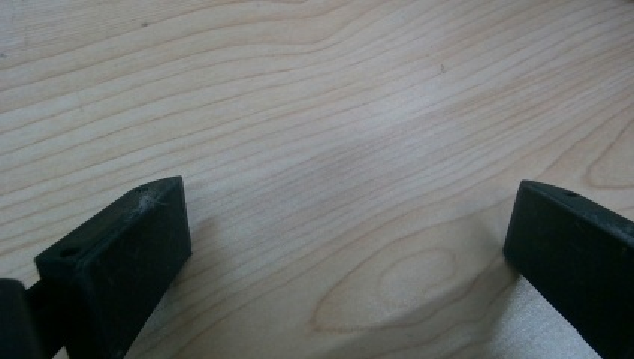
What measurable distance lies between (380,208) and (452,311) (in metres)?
0.035

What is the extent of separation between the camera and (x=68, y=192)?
10.3 cm

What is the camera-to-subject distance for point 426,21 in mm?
136

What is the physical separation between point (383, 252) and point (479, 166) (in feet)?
0.146

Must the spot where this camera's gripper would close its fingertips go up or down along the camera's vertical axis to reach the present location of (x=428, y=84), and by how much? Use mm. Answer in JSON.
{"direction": "up", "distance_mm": 38}

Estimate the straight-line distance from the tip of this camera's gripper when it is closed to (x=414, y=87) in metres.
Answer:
0.046

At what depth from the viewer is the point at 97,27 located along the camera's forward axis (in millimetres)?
134

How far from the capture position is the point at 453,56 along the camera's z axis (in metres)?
0.128

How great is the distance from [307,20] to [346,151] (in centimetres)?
6.5

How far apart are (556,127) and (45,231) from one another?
0.172 metres

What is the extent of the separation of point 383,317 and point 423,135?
61mm

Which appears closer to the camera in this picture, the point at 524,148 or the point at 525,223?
the point at 525,223

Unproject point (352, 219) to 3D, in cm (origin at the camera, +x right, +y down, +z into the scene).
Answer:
(1.1, 1.2, 10.0)

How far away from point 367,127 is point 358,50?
0.037 m

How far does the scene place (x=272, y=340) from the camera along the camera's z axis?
0.086 metres

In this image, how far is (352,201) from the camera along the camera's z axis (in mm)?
102

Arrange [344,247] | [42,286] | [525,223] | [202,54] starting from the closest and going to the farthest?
1. [42,286]
2. [525,223]
3. [344,247]
4. [202,54]

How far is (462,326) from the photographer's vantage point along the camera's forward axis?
87 mm

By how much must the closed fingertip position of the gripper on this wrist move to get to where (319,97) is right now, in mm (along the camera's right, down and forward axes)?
(-9, -32, 8)

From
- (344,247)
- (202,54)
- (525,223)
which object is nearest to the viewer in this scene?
(525,223)

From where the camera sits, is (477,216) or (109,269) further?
(477,216)

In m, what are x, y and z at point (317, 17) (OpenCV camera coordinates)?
(0.000, -0.069, 0.137)

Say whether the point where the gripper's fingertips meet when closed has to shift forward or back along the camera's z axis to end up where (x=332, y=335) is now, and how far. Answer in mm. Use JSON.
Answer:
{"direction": "back", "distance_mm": 25}

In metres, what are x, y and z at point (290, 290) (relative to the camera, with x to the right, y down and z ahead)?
(-0.007, 0.031, 0.091)

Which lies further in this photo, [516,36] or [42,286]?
[516,36]

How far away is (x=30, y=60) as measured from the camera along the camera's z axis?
12.6 cm

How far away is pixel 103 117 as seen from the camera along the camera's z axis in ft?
0.379
